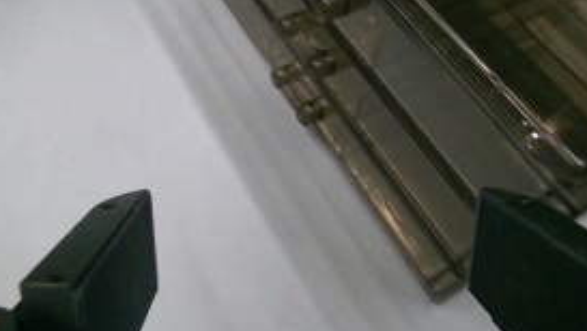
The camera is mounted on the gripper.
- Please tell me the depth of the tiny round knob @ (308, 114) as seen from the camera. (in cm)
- 22.7 cm
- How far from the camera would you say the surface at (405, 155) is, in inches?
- 7.1 in
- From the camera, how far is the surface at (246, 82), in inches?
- 10.2 in
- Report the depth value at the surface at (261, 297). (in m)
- 0.205 m
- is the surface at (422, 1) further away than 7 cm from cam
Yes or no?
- yes
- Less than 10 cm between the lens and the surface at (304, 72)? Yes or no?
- no
